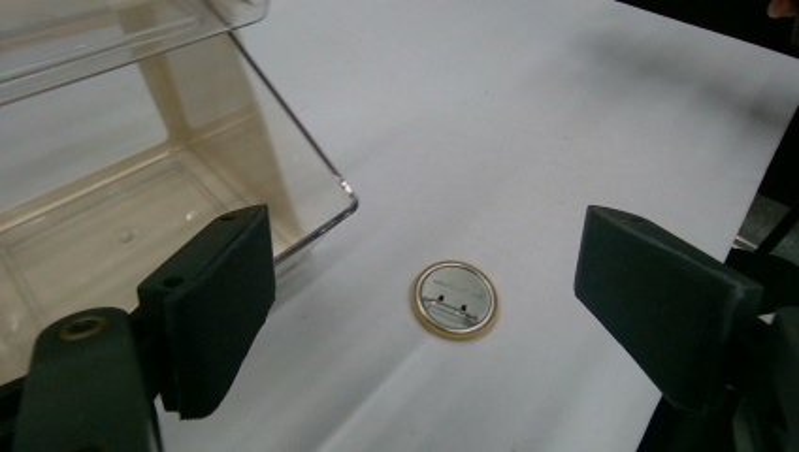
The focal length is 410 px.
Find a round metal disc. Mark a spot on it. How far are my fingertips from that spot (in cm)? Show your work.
Where the fingertips would meet: at (436, 233), depth: about 11.2 cm
Round metal disc: at (456, 304), depth: about 20.7 cm
Ahead = object depth - fingertip depth = 20.7 - 11.2 = 9.5 cm
Right of the fingertips: about 1.9 cm
Down from the fingertips: about 3.7 cm
Distance = sqrt(ahead^2 + right^2 + down^2) = sqrt(9.5^2 + 1.9^2 + 3.7^2) = 10.4 cm
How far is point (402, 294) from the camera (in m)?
0.210
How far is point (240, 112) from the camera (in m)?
0.182
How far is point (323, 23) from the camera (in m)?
0.378
